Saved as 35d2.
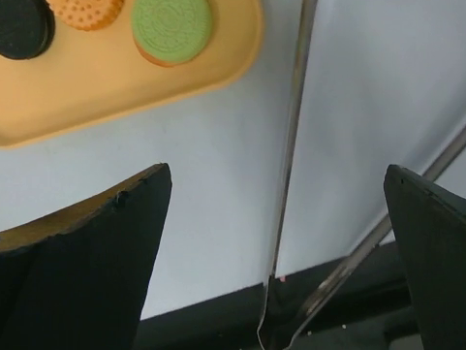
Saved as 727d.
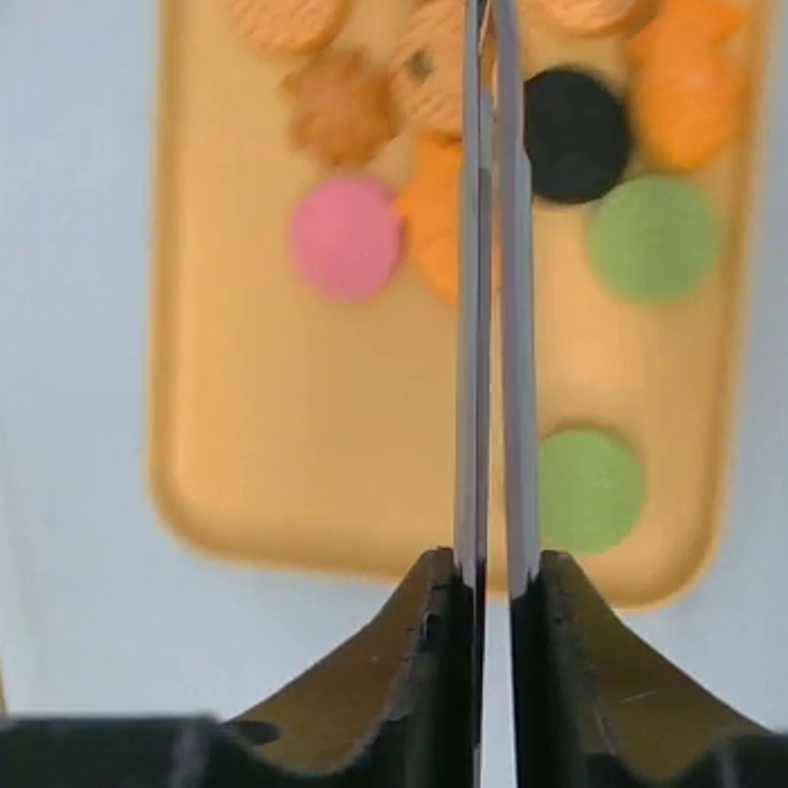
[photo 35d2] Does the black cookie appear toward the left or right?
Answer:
left
